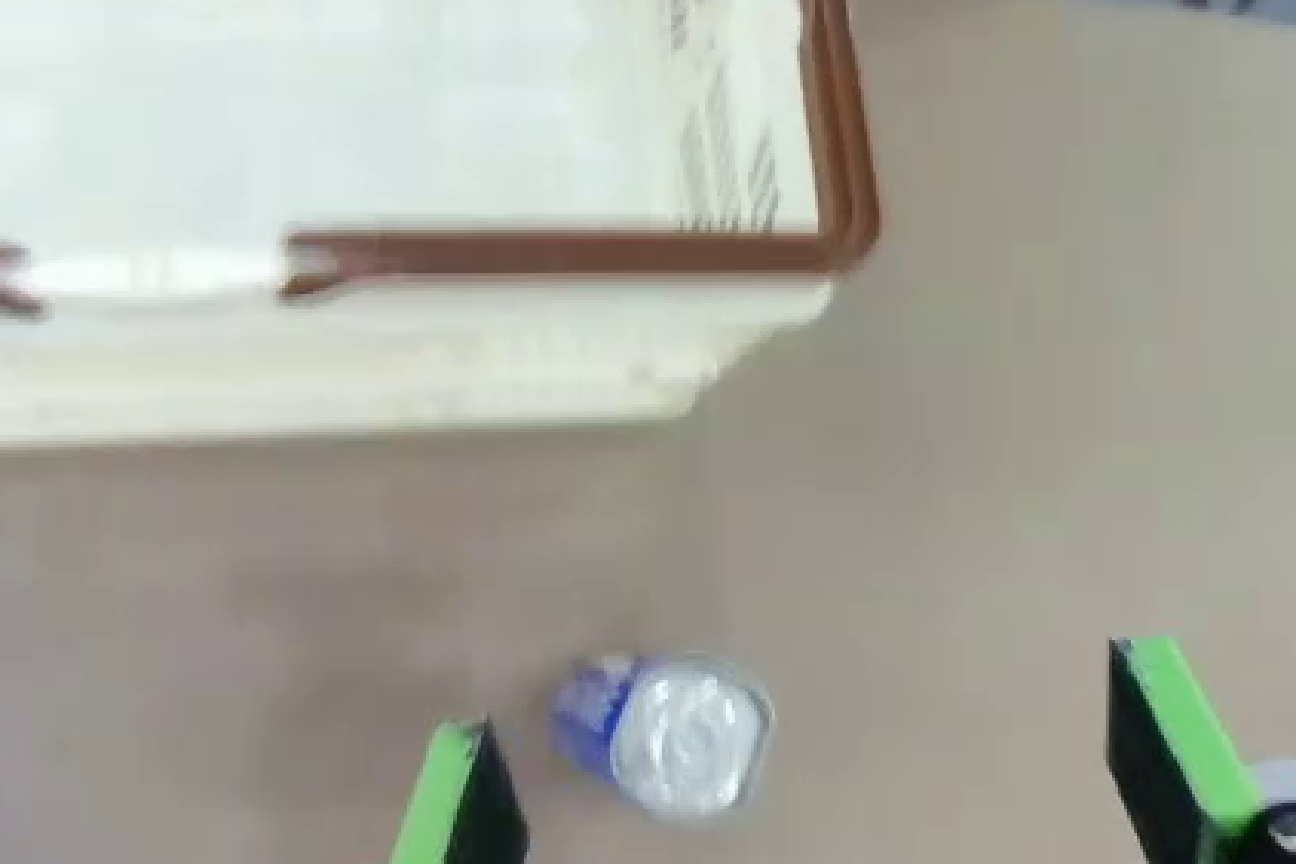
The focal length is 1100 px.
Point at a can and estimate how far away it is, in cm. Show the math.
Position in the image: (675, 727)
Opposite edges: (663, 657), (663, 816)
Size in pixels = 816 − 657 = 159 px
Actual size ≈ 4.9 cm
Depth = focal length × actual size ÷ size in pixels = 1100 × 4.9 ÷ 159 = 33.9 cm
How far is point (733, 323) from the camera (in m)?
0.349
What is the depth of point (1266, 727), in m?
0.561
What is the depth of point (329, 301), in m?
0.274
